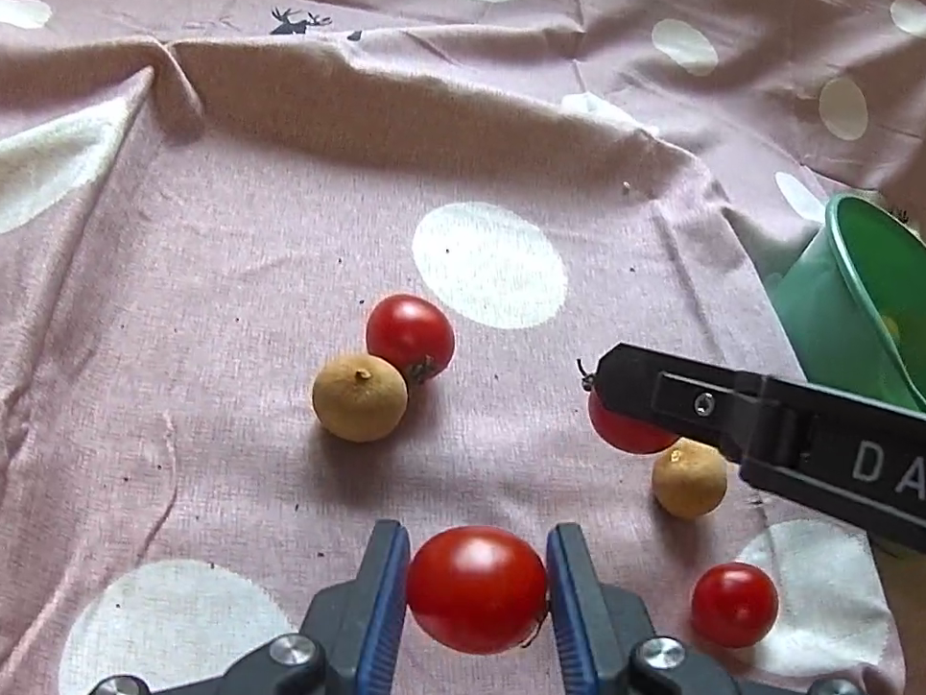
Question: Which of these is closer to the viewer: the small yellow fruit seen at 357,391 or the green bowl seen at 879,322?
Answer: The small yellow fruit.

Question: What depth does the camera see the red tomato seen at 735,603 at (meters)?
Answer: 0.165 meters.

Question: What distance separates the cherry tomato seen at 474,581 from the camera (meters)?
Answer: 0.106 meters.

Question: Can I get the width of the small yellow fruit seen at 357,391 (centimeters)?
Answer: 2.7 centimeters.

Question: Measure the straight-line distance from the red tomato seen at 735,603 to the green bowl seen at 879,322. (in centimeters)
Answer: 12.0 centimeters.

